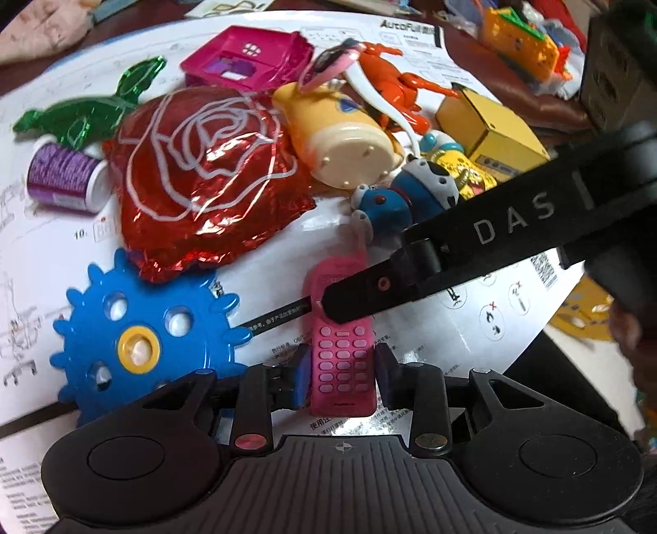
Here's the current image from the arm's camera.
**Question:** Which one is closer up, point [126, 342] or point [428, 401]?
**Answer:** point [428, 401]

**Question:** distance camera point [238, 272]
**Answer:** 0.177 m

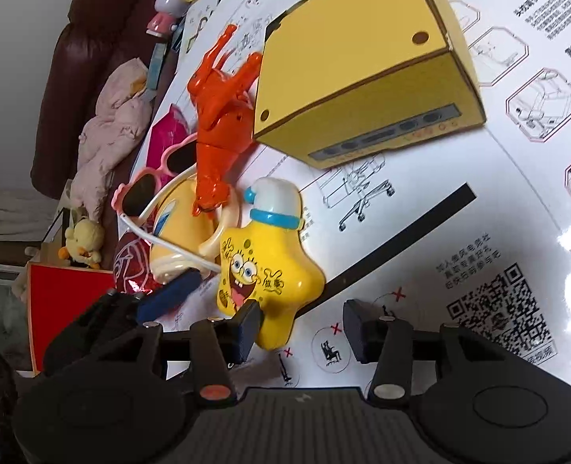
**Question:** Which one is closer up, point [94, 163] or point [270, 300]?
**Answer:** point [270, 300]

**Question:** distance camera point [386, 358]
**Answer:** 0.069 m

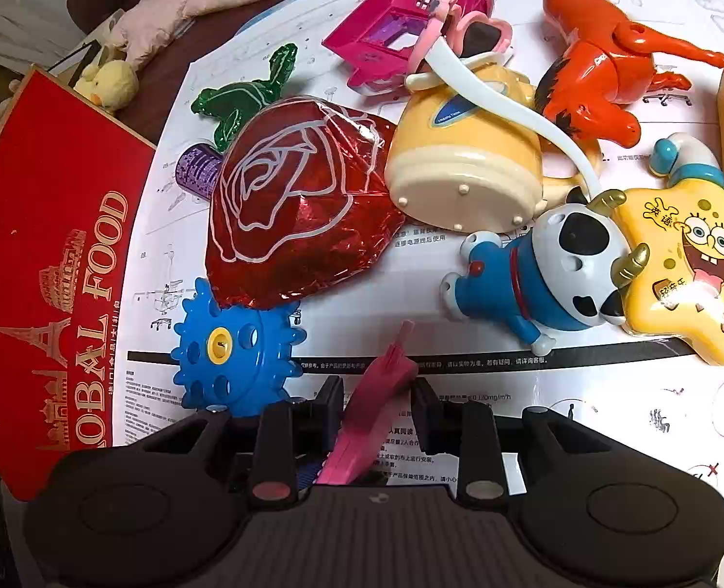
**Question:** Which one is closer up, point [478, 303] or point [292, 362]?
**Answer:** point [478, 303]

**Question:** distance camera point [624, 94]
**Answer:** 0.131 m

